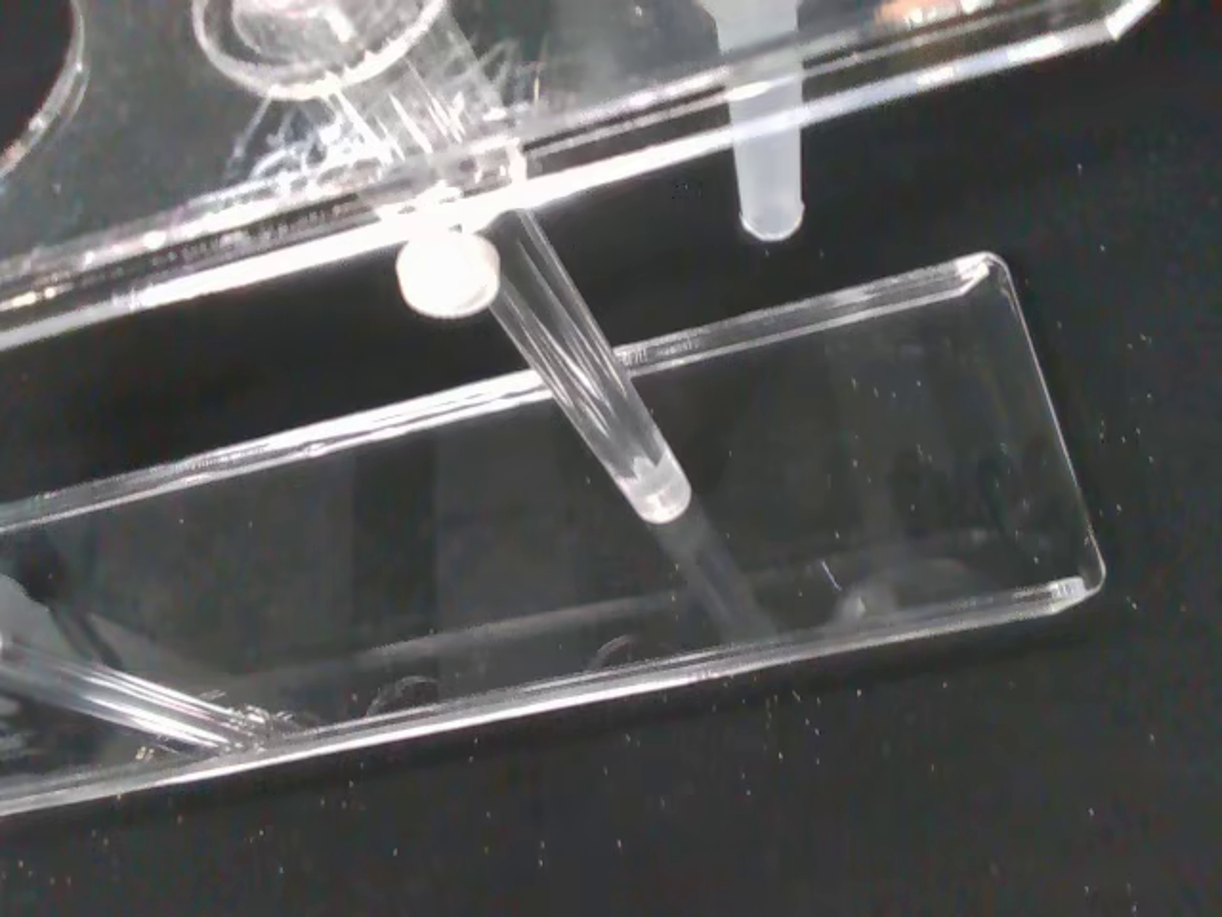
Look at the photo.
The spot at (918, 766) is 0.0 inches above the work surface.
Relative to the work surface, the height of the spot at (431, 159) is 7.2 inches.
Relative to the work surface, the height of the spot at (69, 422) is 0.0 inches.
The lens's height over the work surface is 11.0 inches.
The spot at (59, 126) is 7.3 inches above the work surface.
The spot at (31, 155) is 7.3 inches above the work surface.
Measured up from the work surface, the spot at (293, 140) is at 7.3 inches.
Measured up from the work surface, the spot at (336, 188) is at 7.3 inches.
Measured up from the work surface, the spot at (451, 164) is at 7.2 inches.
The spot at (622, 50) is 7.3 inches above the work surface.
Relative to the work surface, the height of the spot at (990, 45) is 7.1 inches.
